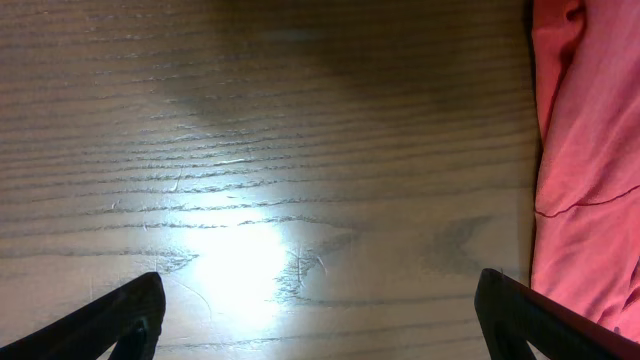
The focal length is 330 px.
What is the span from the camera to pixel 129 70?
0.135m

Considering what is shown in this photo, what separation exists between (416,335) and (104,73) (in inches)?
8.76

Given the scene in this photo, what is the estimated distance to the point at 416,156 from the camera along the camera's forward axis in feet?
0.541

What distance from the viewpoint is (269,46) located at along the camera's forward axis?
5.46 inches

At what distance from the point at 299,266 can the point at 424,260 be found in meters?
0.073

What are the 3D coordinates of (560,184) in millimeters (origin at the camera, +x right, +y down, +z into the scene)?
(129, 3, 170)

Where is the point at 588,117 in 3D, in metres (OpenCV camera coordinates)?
(0.132, -0.030, 0.156)

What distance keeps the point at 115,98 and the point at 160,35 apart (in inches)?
1.31

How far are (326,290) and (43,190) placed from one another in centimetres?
14.8

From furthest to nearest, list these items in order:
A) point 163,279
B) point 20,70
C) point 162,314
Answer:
point 163,279 → point 20,70 → point 162,314

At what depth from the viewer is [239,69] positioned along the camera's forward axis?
5.52 inches

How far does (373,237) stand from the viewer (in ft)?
0.584

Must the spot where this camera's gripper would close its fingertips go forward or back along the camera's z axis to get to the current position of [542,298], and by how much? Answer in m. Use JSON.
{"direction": "back", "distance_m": 0.019}

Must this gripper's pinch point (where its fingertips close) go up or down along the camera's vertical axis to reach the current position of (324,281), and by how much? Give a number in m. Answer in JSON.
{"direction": "down", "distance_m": 0.023}

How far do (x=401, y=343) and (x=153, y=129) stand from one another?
0.192 m

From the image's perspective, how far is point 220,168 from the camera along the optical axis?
0.505 feet

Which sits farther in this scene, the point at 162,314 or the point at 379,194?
the point at 379,194

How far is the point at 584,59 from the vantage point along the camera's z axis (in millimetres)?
139

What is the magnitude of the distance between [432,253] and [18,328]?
0.226 metres

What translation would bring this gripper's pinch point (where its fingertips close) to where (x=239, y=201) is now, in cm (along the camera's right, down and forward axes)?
(-3.8, -2.3, 6.6)

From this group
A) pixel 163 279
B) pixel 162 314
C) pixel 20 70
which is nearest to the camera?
pixel 162 314

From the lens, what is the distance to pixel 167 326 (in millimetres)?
180

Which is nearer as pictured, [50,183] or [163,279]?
[50,183]

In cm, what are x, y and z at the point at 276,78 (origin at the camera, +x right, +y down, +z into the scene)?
(-1.8, -4.4, 14.3)

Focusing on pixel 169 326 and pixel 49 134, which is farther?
pixel 169 326

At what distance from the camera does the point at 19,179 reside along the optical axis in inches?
5.66

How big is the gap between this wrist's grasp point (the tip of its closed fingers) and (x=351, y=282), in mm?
97
